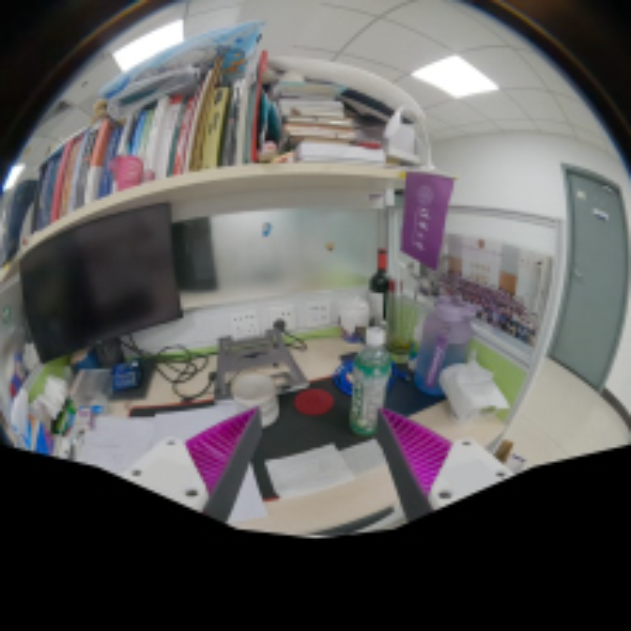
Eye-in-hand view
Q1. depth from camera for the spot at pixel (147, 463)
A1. 6.8 cm

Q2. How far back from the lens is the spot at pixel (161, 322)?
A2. 57.6 cm

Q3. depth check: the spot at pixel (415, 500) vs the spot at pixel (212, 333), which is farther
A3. the spot at pixel (212, 333)

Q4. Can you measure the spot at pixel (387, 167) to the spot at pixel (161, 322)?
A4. 69.4 cm

